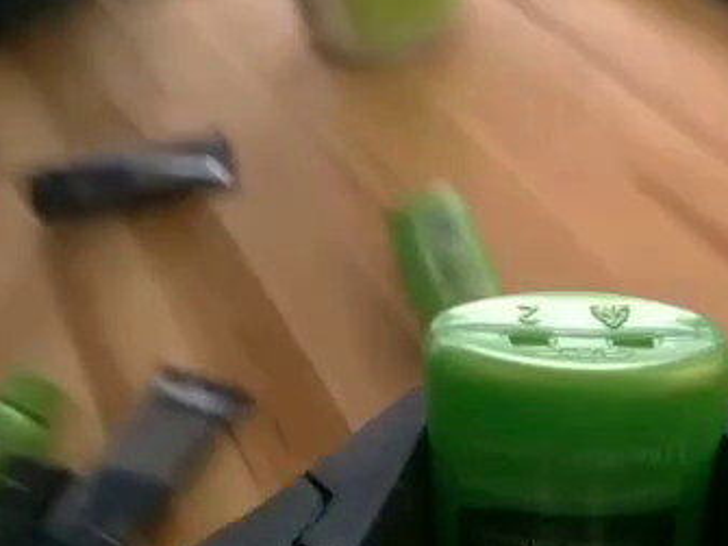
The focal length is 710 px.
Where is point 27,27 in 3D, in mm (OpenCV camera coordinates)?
(-233, -174, 550)

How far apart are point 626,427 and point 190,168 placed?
14.01 inches

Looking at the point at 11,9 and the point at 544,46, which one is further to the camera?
the point at 11,9

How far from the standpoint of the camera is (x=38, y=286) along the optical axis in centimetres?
38.8

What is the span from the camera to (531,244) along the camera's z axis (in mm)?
326

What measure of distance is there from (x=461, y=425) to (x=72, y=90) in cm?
47.4

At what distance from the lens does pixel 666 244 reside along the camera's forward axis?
30.6 cm

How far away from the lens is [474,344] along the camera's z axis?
0.078 metres

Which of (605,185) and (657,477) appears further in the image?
(605,185)

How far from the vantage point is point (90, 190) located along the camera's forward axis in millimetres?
398

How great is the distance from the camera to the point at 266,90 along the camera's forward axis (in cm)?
44.5

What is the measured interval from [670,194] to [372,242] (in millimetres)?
148

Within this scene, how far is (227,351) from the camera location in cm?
33.3

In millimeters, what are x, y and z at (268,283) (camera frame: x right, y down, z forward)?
(-44, 5, 351)

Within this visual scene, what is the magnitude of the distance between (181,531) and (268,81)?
27.2cm

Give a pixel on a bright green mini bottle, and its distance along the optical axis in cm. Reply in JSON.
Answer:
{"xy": [576, 466], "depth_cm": 7.1}

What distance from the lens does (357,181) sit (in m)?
0.379

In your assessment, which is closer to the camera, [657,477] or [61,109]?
[657,477]
